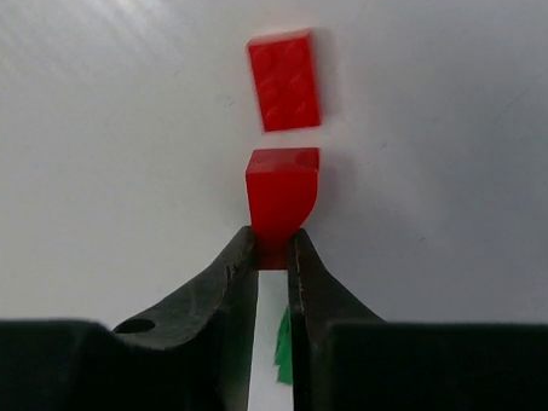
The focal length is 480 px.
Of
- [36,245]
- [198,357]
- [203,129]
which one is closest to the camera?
[198,357]

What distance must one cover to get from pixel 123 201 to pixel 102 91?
0.117 feet

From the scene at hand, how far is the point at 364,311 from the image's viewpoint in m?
0.086

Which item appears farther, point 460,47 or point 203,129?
point 203,129

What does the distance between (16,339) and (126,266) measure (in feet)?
0.442

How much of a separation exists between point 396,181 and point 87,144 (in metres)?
0.091

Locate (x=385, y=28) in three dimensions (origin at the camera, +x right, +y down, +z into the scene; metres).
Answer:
(0.027, -0.044, 0.114)

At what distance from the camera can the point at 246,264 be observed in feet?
0.383

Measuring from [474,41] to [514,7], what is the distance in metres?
0.011

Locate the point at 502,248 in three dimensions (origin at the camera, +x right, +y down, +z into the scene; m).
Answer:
(0.069, 0.013, 0.142)

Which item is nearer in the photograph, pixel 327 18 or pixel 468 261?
pixel 327 18

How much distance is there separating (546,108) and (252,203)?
81mm

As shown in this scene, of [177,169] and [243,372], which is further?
[177,169]

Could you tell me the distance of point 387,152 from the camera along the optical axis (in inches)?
5.15

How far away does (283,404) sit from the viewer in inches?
7.56

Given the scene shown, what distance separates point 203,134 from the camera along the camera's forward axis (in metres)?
0.135

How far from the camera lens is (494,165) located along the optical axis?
129mm

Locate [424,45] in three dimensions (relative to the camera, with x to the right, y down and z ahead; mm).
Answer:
(37, -40, 115)

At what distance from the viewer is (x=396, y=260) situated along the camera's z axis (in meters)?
0.149

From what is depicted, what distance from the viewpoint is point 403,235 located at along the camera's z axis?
5.67 inches

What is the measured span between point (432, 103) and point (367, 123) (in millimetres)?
18

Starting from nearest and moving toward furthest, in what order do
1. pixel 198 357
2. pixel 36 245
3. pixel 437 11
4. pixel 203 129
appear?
pixel 198 357
pixel 437 11
pixel 203 129
pixel 36 245

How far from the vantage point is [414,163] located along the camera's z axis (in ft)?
0.431
